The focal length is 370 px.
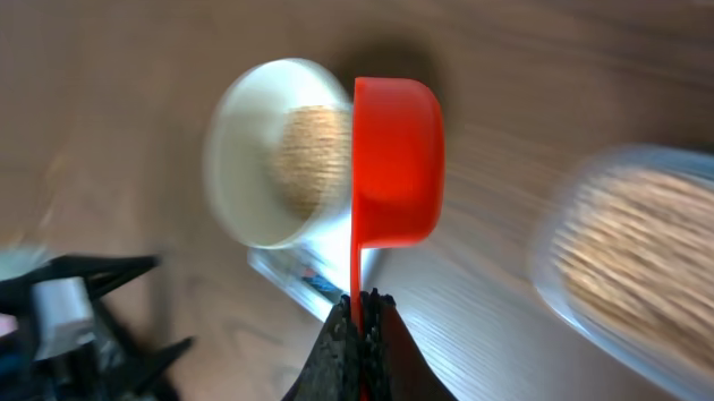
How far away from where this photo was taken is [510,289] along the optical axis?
1.006 ft

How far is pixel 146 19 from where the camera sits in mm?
663

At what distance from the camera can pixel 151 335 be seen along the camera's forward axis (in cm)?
60.1

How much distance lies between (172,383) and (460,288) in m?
0.48

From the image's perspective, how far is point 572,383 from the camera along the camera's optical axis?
279 mm

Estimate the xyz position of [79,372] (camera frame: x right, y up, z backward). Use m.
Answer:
(-0.223, -0.138, -0.291)

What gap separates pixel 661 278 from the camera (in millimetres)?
214

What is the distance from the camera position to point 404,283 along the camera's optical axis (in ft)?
1.18

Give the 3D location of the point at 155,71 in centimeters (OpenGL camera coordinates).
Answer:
(-35.3, 22.6, -63.5)

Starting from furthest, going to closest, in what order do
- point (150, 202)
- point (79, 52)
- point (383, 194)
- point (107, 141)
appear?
point (79, 52)
point (107, 141)
point (150, 202)
point (383, 194)

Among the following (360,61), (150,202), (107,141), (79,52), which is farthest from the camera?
(79,52)

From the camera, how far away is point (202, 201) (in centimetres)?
54.1

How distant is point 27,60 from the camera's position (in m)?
0.75

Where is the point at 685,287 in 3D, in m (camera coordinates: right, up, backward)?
(0.186, -0.049, -0.209)

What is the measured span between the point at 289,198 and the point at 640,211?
29.2cm

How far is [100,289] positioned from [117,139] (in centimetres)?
45.4

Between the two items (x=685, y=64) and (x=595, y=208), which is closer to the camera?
(x=595, y=208)

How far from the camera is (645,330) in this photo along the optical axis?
21.5cm

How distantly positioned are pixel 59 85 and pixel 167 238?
523 mm

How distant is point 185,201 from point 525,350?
498mm

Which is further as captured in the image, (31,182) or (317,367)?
(31,182)

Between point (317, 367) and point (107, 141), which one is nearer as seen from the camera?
point (317, 367)

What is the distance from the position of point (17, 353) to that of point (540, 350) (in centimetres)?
40.4
